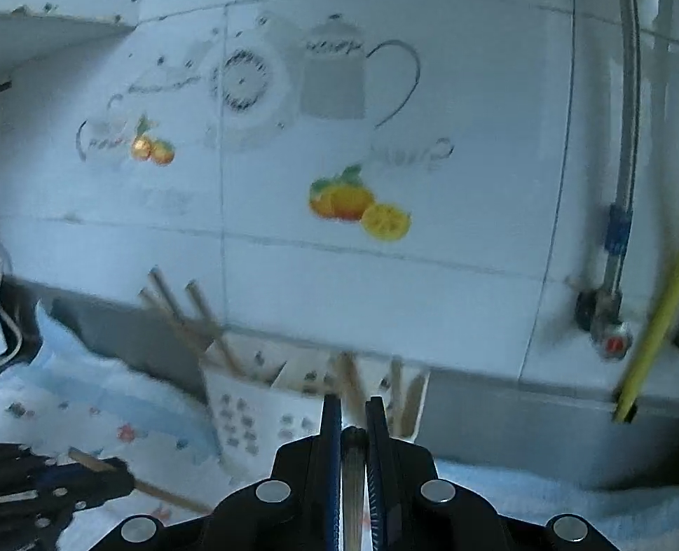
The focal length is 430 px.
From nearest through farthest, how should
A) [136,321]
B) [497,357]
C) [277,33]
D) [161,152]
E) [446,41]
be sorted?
[446,41]
[277,33]
[497,357]
[161,152]
[136,321]

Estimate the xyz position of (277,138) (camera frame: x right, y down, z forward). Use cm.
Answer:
(-6.0, -13.3, 40.1)

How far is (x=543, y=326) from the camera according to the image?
1.255 ft

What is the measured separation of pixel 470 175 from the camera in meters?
0.361

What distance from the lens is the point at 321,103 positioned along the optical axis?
378 mm

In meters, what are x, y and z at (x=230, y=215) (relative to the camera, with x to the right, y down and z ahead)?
(-0.114, -0.064, 0.443)

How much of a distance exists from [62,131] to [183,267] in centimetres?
27.1

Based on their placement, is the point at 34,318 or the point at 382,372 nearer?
the point at 382,372

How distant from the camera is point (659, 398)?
35.5 cm

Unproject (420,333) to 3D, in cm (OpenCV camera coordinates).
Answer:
(8.1, 5.8, 42.3)

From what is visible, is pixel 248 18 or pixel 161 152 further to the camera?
pixel 161 152

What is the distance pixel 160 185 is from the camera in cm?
45.7

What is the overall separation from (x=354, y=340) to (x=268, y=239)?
13.8cm

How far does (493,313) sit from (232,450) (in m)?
0.290

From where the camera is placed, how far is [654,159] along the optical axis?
0.982 ft

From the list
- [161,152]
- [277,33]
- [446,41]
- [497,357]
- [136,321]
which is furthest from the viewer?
[136,321]

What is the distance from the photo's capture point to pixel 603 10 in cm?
27.2

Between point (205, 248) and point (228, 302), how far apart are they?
0.066 m

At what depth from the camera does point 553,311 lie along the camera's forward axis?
374 millimetres

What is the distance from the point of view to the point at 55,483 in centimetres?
17.8

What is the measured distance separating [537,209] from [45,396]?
646 mm

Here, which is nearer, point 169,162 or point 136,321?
point 169,162

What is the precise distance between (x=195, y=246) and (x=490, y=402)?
35.9 cm
